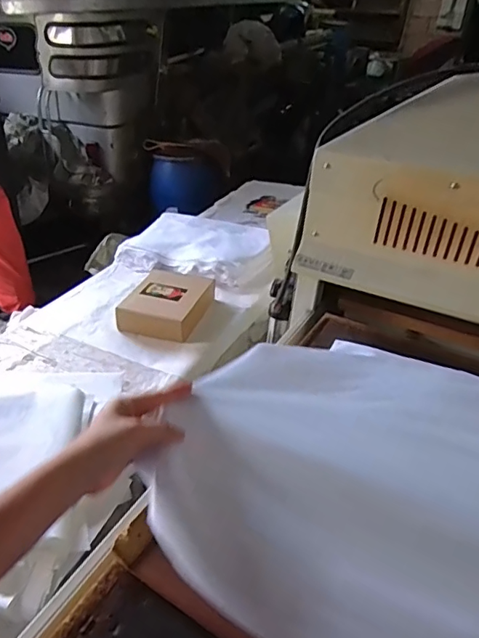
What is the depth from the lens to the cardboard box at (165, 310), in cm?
149.7
